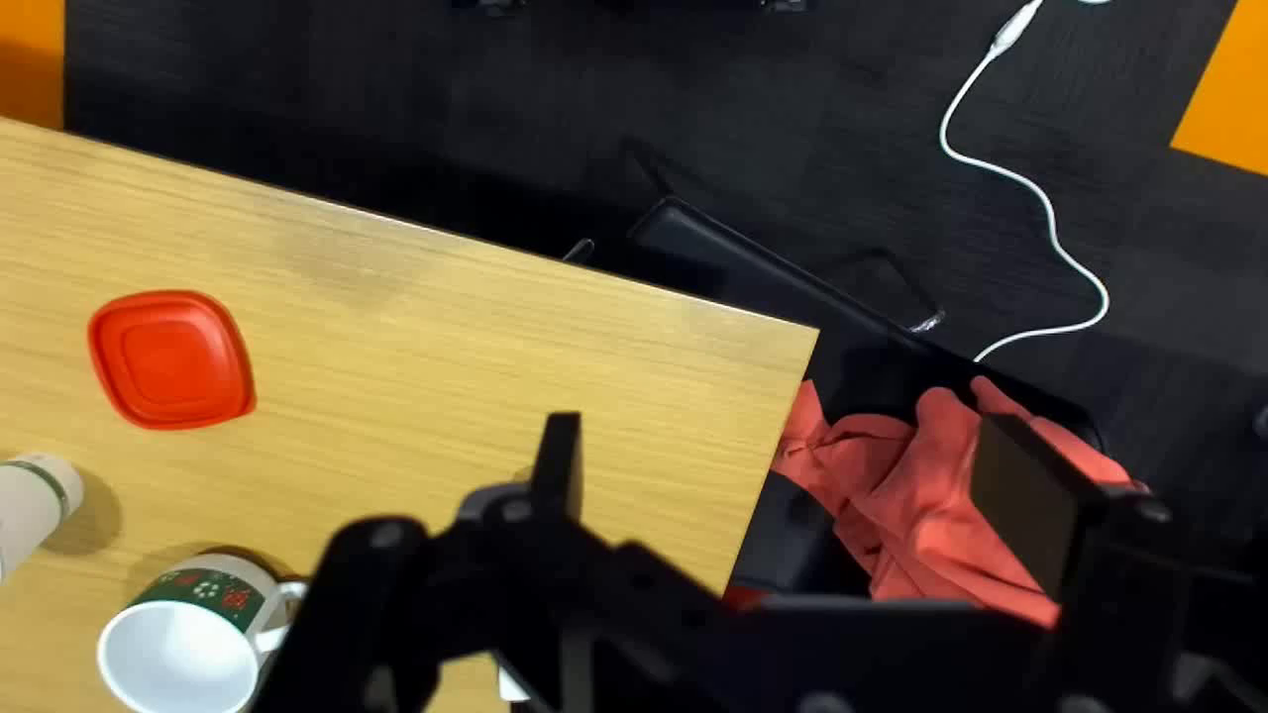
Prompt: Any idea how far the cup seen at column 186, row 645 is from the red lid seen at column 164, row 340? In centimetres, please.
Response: 25.6 cm

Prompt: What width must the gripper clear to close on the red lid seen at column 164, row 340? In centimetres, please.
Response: 11.7 cm

